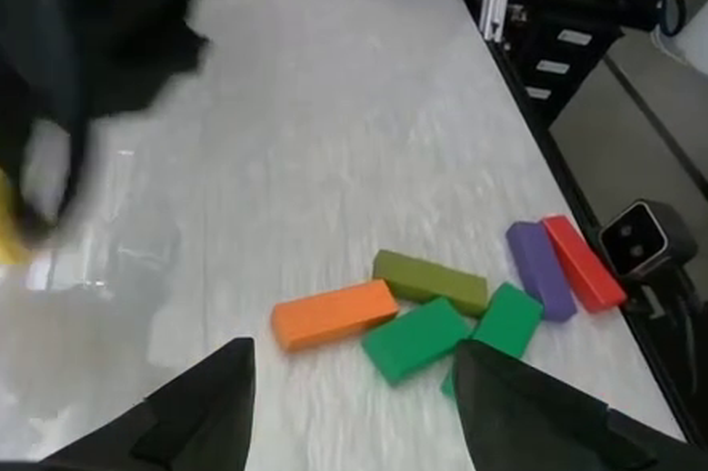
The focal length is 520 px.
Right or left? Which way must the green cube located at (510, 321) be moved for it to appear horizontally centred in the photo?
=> Left
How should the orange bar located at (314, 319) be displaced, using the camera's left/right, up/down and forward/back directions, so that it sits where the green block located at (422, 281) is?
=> 3 inches right / 1 inch up / 1 inch forward
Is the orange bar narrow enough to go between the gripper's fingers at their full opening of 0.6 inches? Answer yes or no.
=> No
